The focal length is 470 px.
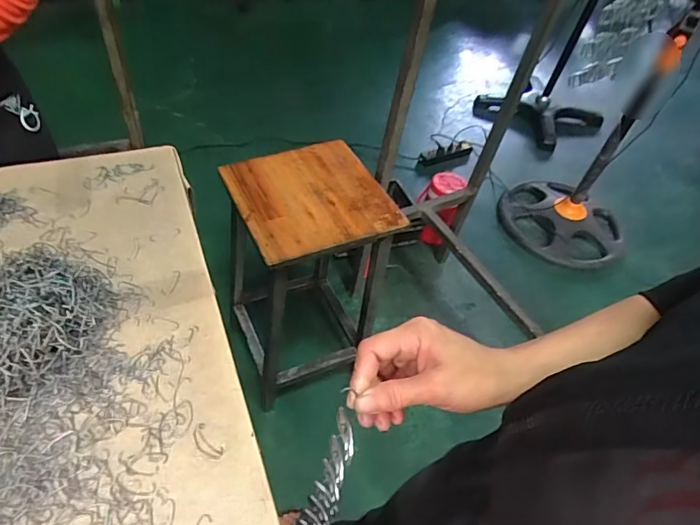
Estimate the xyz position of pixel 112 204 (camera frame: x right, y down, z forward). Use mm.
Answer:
(-340, -84, 645)

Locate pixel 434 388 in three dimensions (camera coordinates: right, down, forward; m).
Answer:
(0.055, 0.083, 0.316)

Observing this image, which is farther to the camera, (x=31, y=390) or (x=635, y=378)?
(x=31, y=390)

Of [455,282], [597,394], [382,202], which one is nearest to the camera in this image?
[597,394]

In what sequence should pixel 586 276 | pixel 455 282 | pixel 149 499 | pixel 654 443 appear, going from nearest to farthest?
1. pixel 654 443
2. pixel 149 499
3. pixel 455 282
4. pixel 586 276

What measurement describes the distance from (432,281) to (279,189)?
0.980 m

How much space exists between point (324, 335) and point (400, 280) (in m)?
0.374

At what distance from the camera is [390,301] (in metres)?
1.738

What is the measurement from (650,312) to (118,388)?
1.582 feet

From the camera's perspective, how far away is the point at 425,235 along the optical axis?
187.4 cm

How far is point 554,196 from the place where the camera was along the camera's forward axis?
7.702ft

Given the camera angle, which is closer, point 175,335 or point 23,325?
point 23,325

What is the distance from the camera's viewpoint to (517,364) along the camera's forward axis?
1.108ft

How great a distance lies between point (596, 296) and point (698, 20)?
1.002 meters

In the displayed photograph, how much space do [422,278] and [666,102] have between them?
116.0 cm

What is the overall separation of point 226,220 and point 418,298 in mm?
761

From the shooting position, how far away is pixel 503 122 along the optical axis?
1.522 metres

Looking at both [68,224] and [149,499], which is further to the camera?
[68,224]

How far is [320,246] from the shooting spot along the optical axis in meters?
0.895

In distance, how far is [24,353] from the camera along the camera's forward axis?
436 mm

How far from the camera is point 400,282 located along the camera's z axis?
177.0 centimetres

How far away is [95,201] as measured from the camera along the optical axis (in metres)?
0.641

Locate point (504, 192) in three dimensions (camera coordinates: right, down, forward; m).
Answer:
(0.719, -0.330, 2.289)
